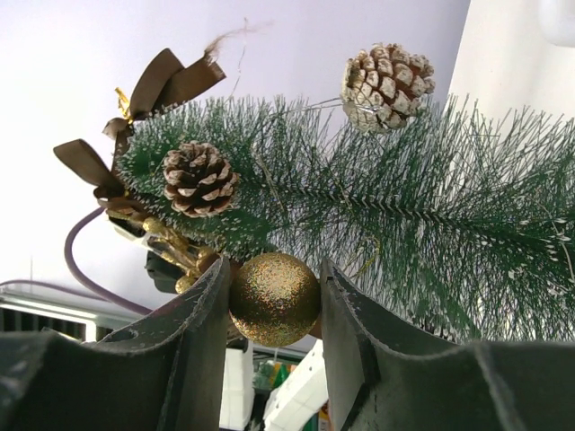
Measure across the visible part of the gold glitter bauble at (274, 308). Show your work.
Real span ≈ 3.4 cm
Edge pixels: (274, 252), (274, 347)
Apparent span = 347 − 252 = 95 px
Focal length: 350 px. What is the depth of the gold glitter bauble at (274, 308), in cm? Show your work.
Distance from the camera = focal length × real span / apparent span = 350 × 3.4 / 95 = 12.5 cm
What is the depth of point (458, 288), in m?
0.186
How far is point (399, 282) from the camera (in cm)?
20.4
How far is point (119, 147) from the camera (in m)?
0.257
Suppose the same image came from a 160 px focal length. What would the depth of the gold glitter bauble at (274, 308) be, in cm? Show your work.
Distance from the camera = focal length × real span / apparent span = 160 × 3.4 / 95 = 5.7 cm
